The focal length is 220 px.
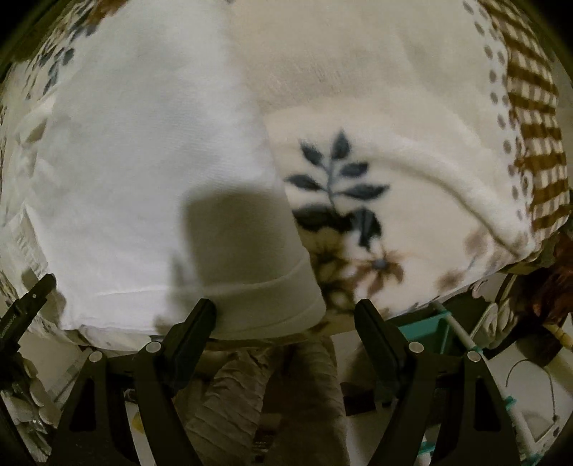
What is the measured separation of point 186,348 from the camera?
0.240 ft

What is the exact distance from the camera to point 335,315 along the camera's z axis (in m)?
0.117

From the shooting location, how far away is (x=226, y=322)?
0.103 meters

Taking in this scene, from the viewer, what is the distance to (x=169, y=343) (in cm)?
7.0

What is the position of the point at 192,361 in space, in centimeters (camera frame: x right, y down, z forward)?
(-4.4, 5.2, 7.6)

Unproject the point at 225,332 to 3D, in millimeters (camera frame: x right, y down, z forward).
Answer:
(-37, 48, 105)

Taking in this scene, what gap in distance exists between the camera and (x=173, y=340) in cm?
7.3

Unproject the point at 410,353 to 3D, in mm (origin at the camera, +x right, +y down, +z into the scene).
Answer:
(44, 43, 66)

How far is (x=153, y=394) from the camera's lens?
4.3 cm

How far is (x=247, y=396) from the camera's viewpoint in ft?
1.087

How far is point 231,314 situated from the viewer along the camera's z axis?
0.102 metres

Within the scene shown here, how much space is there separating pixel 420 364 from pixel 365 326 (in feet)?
0.121

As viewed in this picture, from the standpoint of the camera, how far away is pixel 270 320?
0.100 m
